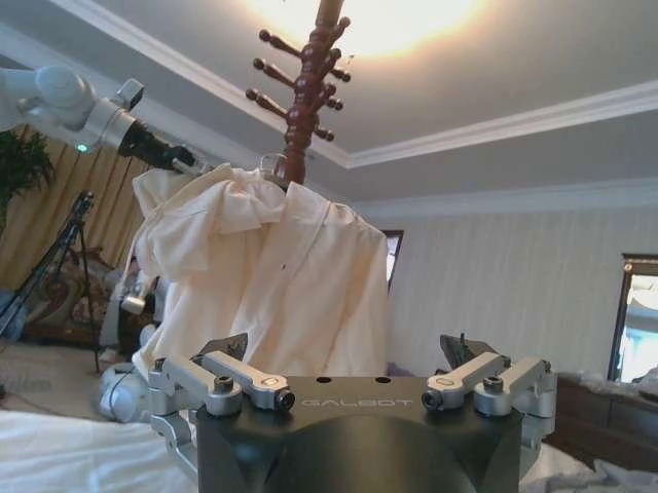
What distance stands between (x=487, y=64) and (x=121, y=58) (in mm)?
2868

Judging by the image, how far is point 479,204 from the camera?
400.7cm

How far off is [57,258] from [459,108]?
126.32 inches

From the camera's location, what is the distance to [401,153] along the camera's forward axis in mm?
3685

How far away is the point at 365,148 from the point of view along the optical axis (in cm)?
401.4

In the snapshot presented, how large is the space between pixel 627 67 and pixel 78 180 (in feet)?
15.603

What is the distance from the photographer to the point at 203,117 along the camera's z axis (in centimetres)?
407.5

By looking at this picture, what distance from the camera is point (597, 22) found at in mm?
1943

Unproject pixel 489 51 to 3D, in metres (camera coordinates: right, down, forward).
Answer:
(0.961, -1.152, 2.315)

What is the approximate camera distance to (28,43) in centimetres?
347.6

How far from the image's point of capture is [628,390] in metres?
2.369

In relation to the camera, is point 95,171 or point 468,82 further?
point 95,171

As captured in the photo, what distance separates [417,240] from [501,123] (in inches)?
70.99

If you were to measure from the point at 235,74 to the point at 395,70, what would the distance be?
139.6 centimetres

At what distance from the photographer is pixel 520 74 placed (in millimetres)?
2426

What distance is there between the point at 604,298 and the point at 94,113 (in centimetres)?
339.5

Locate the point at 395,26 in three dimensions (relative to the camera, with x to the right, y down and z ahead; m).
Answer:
(0.385, -1.215, 2.164)

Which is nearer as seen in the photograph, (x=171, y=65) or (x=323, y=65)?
(x=323, y=65)

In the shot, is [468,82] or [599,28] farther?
[468,82]

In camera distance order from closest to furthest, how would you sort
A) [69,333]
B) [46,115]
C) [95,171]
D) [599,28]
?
1. [46,115]
2. [599,28]
3. [69,333]
4. [95,171]

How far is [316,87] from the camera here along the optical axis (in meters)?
1.039

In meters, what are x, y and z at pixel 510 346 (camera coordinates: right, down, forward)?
(1.559, 0.810, 3.353)

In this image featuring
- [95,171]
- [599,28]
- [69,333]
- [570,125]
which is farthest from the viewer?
[95,171]
